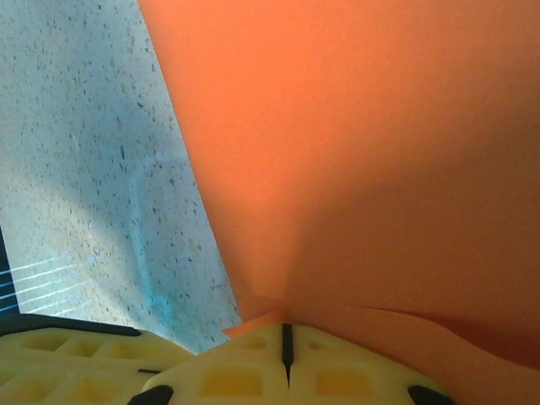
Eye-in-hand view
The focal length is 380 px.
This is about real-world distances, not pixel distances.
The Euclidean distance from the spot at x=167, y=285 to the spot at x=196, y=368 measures 8.0 cm.
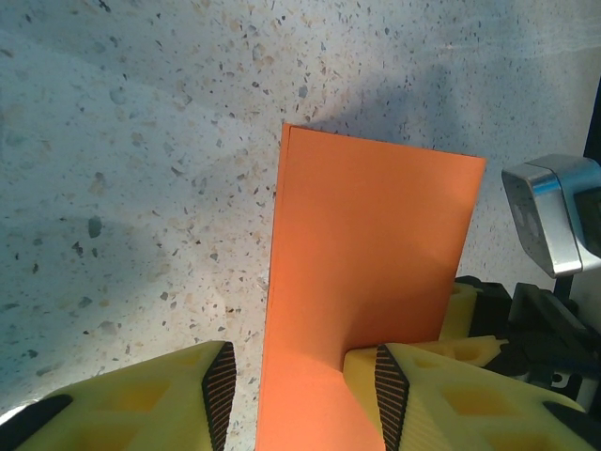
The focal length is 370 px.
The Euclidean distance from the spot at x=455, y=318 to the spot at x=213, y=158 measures 13.8 cm.
